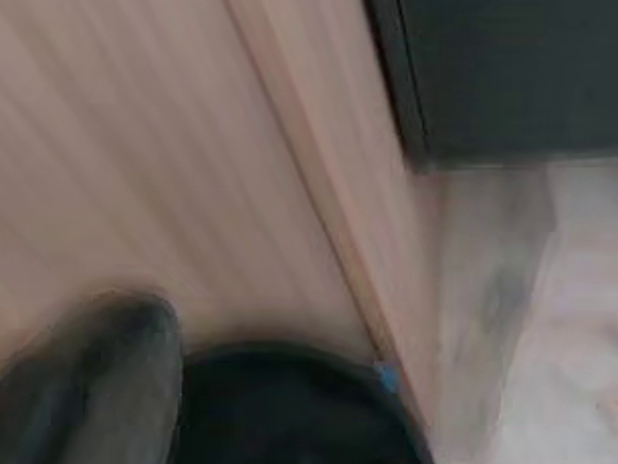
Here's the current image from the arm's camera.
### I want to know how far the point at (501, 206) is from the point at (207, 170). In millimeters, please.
509 mm

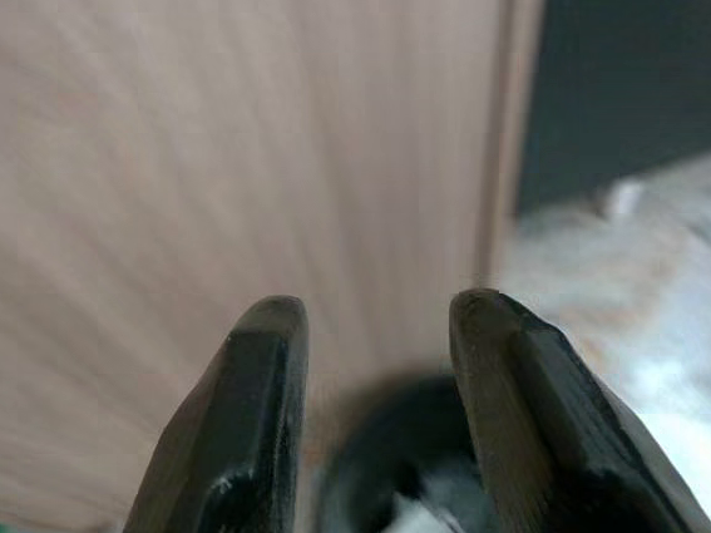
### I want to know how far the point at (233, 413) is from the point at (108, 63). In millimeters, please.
207 mm

